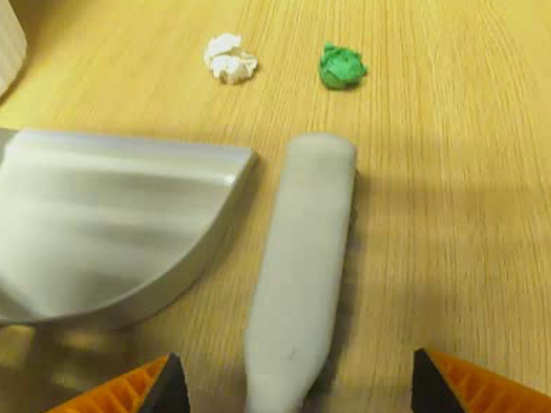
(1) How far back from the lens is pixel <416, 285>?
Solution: 8.4 inches
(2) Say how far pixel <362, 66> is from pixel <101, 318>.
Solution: 9.2 inches
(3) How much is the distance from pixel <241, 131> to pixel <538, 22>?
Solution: 11.1 inches
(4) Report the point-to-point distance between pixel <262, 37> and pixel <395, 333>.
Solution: 10.2 inches
